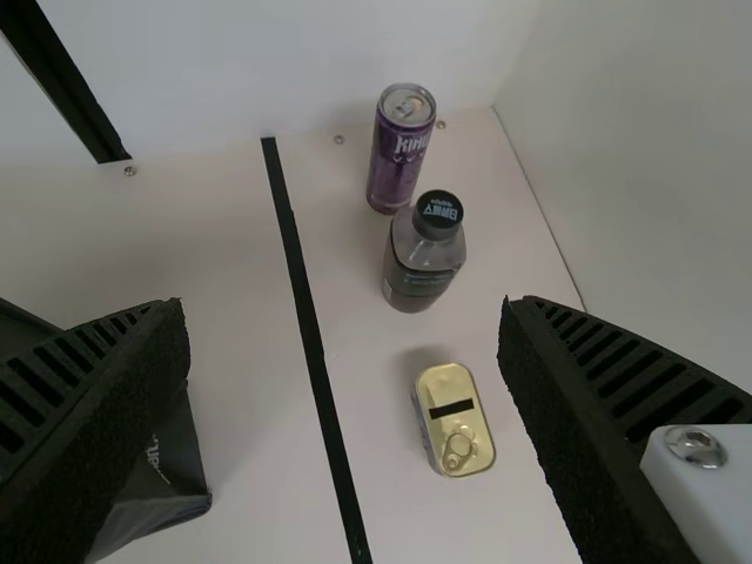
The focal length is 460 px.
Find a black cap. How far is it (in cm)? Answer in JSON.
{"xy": [437, 216], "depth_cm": 36.8}
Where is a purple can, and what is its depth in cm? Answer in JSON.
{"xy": [405, 111], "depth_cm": 42.7}
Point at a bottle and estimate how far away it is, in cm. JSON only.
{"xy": [424, 257], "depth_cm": 39.4}
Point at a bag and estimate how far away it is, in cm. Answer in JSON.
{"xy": [168, 458], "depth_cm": 39.9}
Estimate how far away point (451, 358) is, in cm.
49.1
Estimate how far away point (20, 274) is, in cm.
48.9
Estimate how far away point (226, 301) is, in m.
0.50
